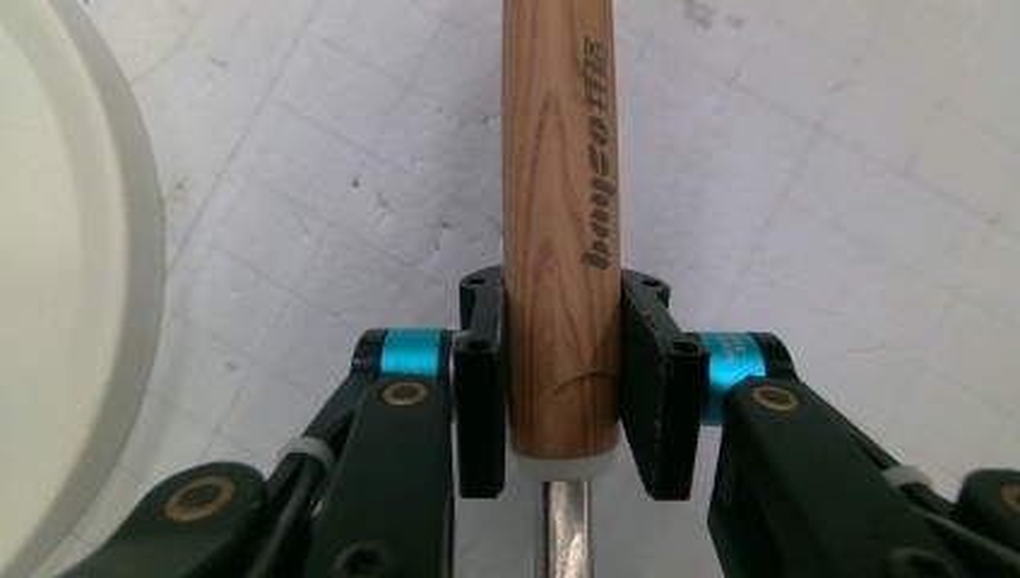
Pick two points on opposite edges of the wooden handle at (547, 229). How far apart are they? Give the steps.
True size ≈ 1.8 cm
Edge pixels: (506, 229), (617, 229)
Apparent size = 617 − 506 = 111 px
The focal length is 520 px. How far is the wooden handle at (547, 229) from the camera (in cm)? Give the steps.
Distance from the camera = focal length × true size ÷ apparent size = 520 × 1.8 ÷ 111 = 8.4 cm
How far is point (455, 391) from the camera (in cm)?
7.4
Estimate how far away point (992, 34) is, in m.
0.129
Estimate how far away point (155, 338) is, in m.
0.128
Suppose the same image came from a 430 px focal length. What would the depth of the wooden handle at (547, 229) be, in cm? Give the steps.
Distance from the camera = focal length × true size ÷ apparent size = 430 × 1.8 ÷ 111 = 7.0 cm
